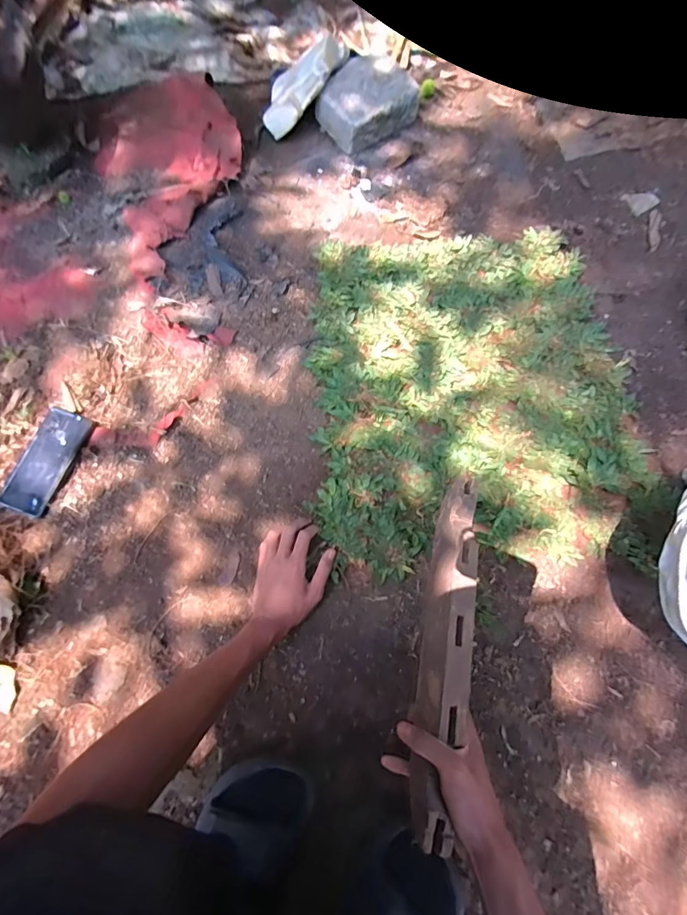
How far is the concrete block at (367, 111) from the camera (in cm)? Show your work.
Edges: (333, 140), (406, 71)
Real span ≈ 22.4 cm
Span in the image = √((406 - 333)² + (140 - 71)²) = 100 px
Focal length ≈ 420 px
Depth = focal length · real span / span in the image = 420 · 22.4 / 100 = 94.1 cm
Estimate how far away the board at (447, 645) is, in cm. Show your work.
Edges: (466, 477), (423, 850)
Real span ≈ 42.3 cm
Span in the image = √((466 - 423)² + (850 - 477)²) = 375 px
Depth = focal length · real span / span in the image = 420 · 42.3 / 375 = 47.4 cm
